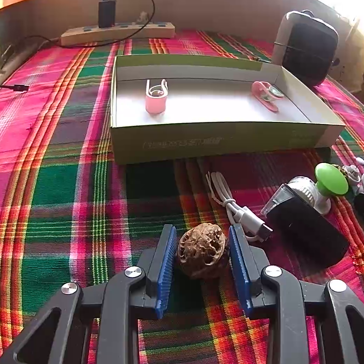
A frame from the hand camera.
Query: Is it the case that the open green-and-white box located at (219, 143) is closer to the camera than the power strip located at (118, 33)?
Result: yes
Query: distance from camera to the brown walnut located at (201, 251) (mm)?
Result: about 101 mm
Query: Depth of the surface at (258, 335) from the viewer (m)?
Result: about 0.096 m
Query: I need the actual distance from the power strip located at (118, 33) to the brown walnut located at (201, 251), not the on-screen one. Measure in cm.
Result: about 46.4 cm
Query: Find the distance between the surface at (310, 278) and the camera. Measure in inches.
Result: about 4.7 in
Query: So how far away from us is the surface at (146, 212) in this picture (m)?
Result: about 0.142 m
